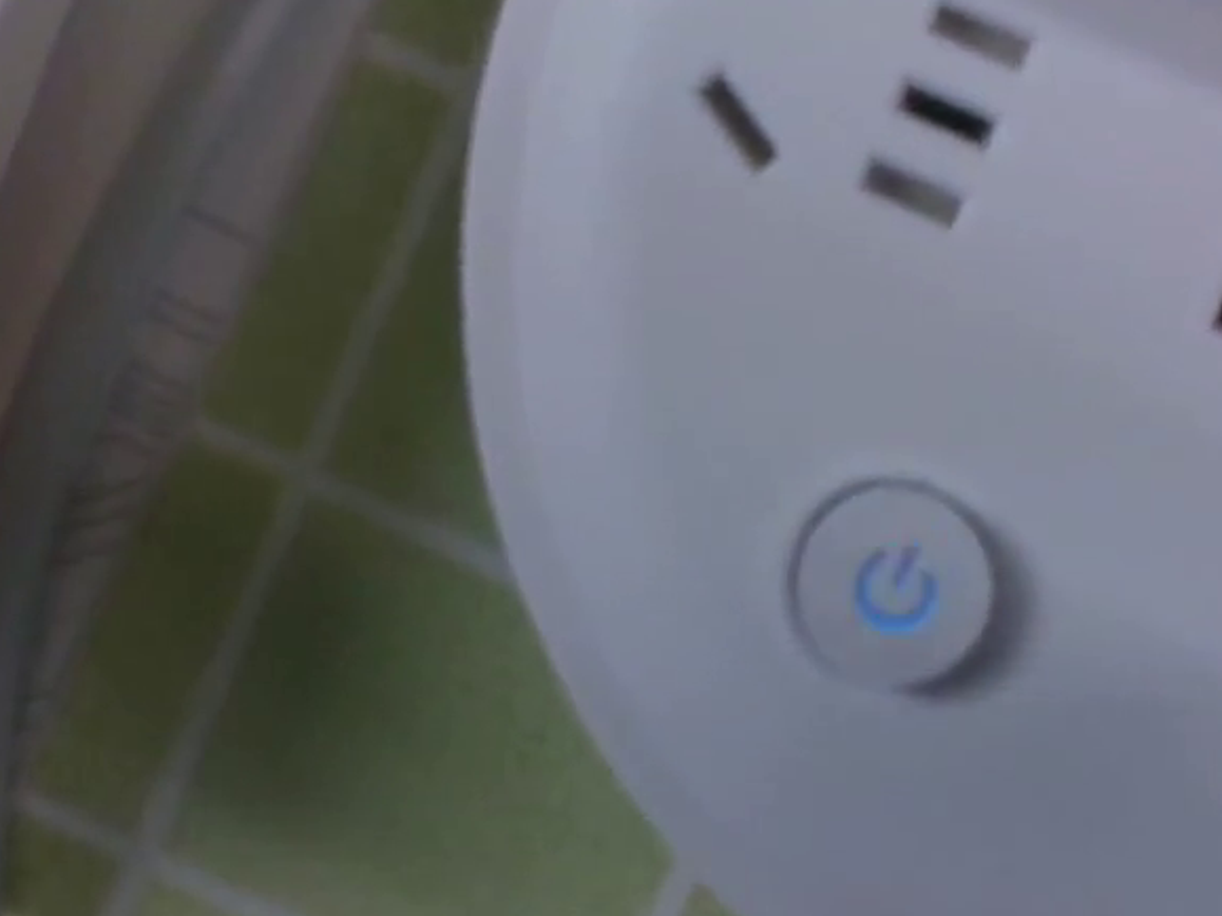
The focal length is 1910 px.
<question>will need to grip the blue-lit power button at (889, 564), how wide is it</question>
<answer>1.5 centimeters.</answer>
